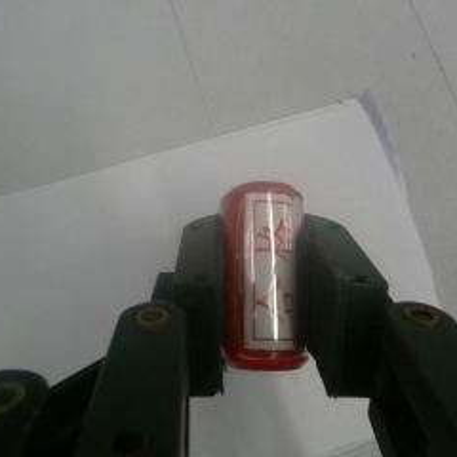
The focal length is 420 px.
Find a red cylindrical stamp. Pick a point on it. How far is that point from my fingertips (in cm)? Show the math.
Where the fingertips would meet: at (256, 252), depth ≈ 11.2 cm
Red cylindrical stamp: at (261, 204), depth ≈ 9.4 cm
Forward = object depth − fingertip depth = 9.4 − 11.2 = -1.8 cm
Right of the fingertips ≈ 0.0 cm
Down from the fingertips ≈ -1.2 cm
Distance = √(forward² + right² + down²) = √((-1.8)² + 0.0² + (-1.2)²) = 2.2 cm
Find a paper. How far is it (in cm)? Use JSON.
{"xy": [59, 248], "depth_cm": 13.2}
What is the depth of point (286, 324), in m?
0.087
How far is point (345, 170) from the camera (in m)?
0.143
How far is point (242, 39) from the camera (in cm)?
15.5
